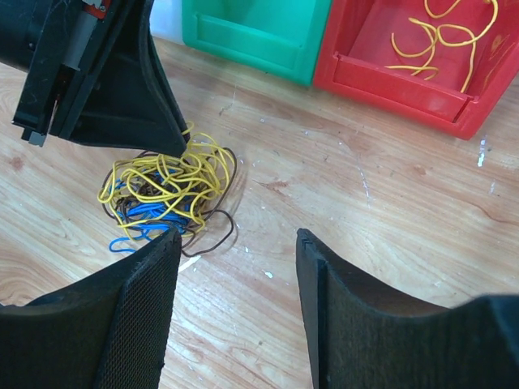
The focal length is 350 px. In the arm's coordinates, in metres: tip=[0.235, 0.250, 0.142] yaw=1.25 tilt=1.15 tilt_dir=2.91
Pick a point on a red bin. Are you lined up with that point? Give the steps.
Red bin: at (353, 74)
Where the gripper would land, going straight down: (279, 262)
Gap right in the image ≈ 0.062 m
Gap up in the image ≈ 0.129 m
Image right, in the arm's axes = (cos(yaw), sin(yaw)) = (cos(1.25), sin(1.25)) = (0.315, 0.949)
Image up, in the arm's axes = (-sin(yaw), cos(yaw)) = (-0.949, 0.315)
Move = gap right * image right + gap up * image up = 0.062 * (0.315, 0.949) + 0.129 * (-0.949, 0.315) = (-0.103, 0.099) m
Target = tip + move = (0.235, 0.250) + (-0.103, 0.099) = (0.132, 0.349) m
Length of the move = sqrt((-0.103)^2 + 0.099^2) = 0.143 m
Lined up (within 0.02 m)? 0.143 >= 0.02, so no
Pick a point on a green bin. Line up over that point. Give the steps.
Green bin: at (262, 32)
Where the gripper would land, going straight down: (279, 262)
Gap right in the image ≈ -0.003 m
Gap up in the image ≈ 0.172 m
Image right, in the arm's axes = (cos(yaw), sin(yaw)) = (cos(1.25), sin(1.25)) = (0.315, 0.949)
Image up, in the arm's axes = (-sin(yaw), cos(yaw)) = (-0.949, 0.315)
Move = gap right * image right + gap up * image up = -0.003 * (0.315, 0.949) + 0.172 * (-0.949, 0.315) = (-0.164, 0.051) m
Target = tip + move = (0.235, 0.250) + (-0.164, 0.051) = (0.071, 0.301) m
Length of the move = sqrt((-0.164)^2 + 0.051^2) = 0.172 m
Lined up before moving (within 0.02 m)? 0.172 >= 0.02, so no
